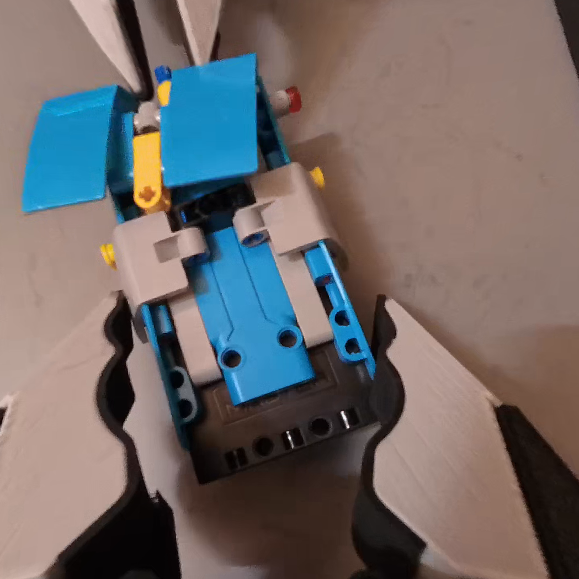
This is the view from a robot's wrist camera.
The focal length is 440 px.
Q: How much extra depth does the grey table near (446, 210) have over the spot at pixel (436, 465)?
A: Roughly 10.3 cm farther from the camera.
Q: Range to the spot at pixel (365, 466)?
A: Looks like 7.5 cm.
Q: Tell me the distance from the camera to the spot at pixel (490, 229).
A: The spot at pixel (490, 229) sits about 17.5 cm away.
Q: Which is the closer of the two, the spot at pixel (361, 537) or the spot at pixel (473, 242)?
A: The nearer one is the spot at pixel (361, 537).
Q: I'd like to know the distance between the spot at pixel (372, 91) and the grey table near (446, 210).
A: I get 6.0 cm.
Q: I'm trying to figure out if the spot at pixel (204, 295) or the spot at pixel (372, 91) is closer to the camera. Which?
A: Should be the spot at pixel (204, 295).
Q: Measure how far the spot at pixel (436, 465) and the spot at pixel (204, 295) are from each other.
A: They're about 7.3 cm apart.
